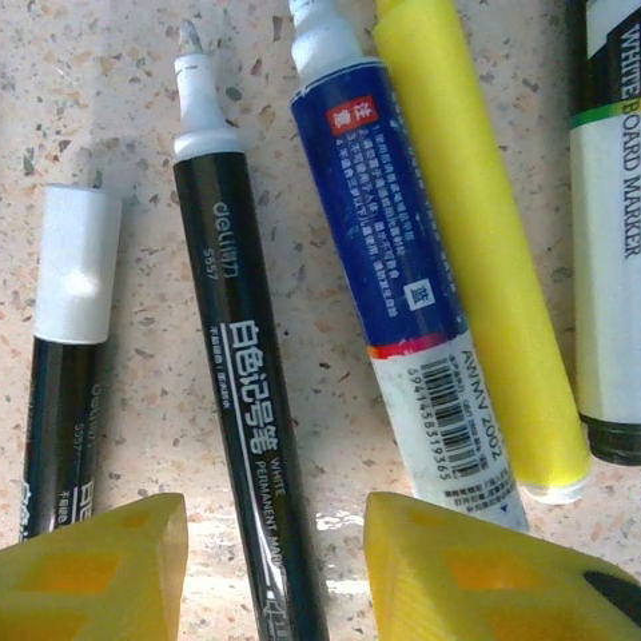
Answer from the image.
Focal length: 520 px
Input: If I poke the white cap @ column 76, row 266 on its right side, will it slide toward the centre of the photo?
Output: no
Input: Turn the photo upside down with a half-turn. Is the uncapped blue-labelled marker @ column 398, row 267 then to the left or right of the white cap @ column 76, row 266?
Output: left
